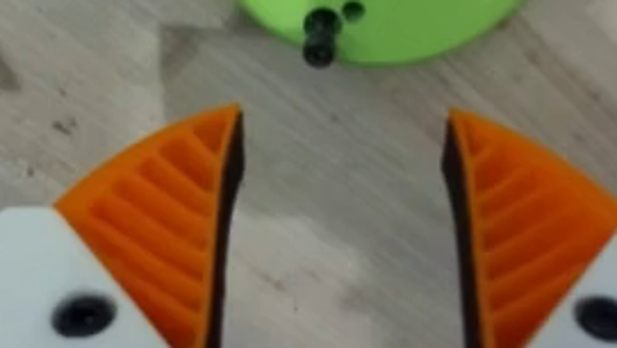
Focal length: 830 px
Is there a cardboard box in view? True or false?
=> false
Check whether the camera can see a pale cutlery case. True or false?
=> false
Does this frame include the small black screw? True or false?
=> true
